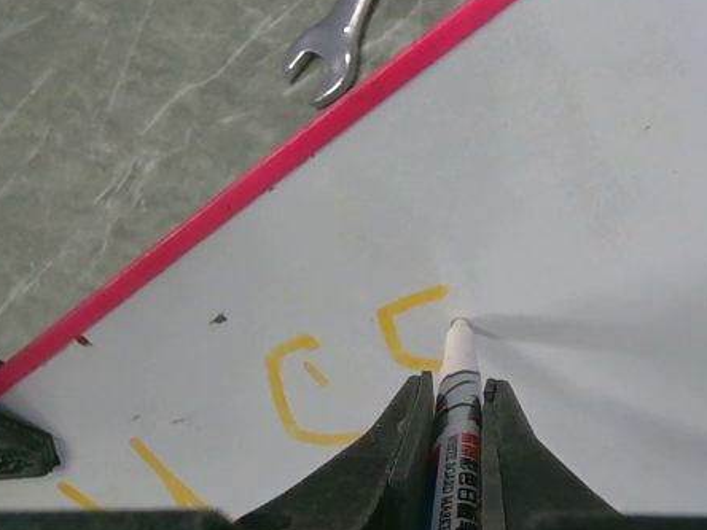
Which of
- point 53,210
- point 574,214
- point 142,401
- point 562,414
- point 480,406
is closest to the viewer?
point 480,406

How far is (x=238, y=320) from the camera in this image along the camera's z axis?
19.1 centimetres

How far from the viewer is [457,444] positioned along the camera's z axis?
0.369 ft

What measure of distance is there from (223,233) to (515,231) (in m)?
0.072

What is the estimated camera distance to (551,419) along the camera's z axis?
7.48 inches

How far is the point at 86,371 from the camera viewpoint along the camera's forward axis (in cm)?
20.4

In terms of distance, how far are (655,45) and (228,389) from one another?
0.143 meters

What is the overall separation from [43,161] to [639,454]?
0.442 metres

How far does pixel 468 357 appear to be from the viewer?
0.505 feet

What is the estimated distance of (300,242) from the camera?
0.588 ft

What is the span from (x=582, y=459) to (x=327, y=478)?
0.422 ft

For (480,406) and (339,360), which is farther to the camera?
(339,360)

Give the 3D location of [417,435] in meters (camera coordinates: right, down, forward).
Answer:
(0.010, 0.026, 0.106)

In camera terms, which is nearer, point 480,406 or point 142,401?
point 480,406

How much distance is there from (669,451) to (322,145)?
5.11 inches

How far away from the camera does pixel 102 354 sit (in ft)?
0.658

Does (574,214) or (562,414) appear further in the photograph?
(562,414)

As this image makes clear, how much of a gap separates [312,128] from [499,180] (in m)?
0.045

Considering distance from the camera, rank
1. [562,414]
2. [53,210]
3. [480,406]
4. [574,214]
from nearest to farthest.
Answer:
[480,406] → [574,214] → [562,414] → [53,210]

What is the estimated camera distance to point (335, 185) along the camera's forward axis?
17.2 centimetres

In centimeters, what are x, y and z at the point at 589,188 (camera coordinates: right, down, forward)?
(5.7, -1.9, 16.0)

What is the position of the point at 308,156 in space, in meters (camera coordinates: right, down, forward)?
(-0.010, -0.025, 0.169)

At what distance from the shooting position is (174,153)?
45.3cm
